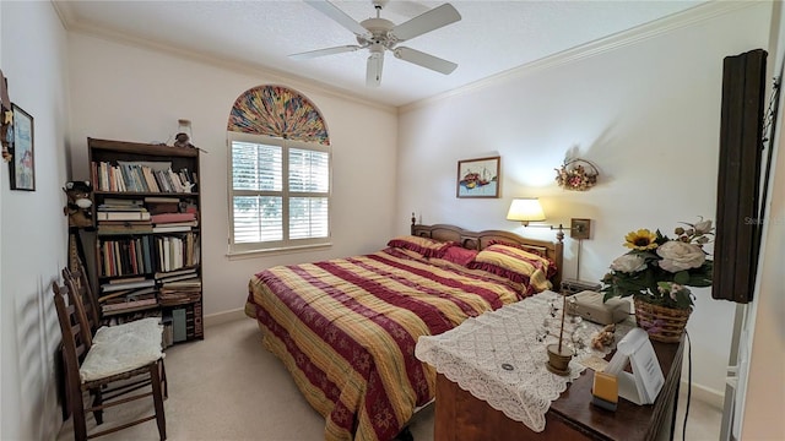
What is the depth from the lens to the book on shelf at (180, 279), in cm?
283.2
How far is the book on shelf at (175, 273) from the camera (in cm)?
285.2
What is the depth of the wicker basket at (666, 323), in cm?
122.5
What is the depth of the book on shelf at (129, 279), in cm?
266.8
